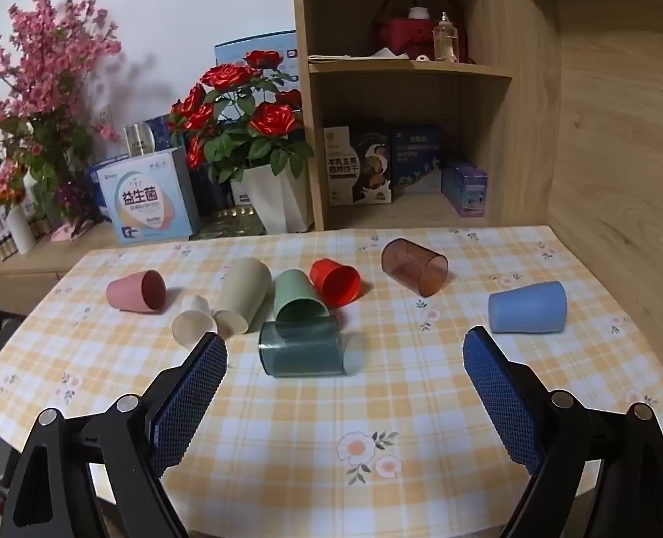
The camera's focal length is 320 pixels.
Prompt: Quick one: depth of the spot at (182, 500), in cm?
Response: 23.8 cm from the camera.

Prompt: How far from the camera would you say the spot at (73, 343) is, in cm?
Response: Roughly 43.0 cm.

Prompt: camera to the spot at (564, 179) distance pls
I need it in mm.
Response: Roughly 543 mm from the viewpoint.

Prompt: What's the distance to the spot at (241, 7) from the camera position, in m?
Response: 0.700 m from the camera.

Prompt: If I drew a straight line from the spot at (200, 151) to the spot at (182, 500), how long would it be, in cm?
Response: ~59.3 cm

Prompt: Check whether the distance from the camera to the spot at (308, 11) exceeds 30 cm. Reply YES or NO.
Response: YES

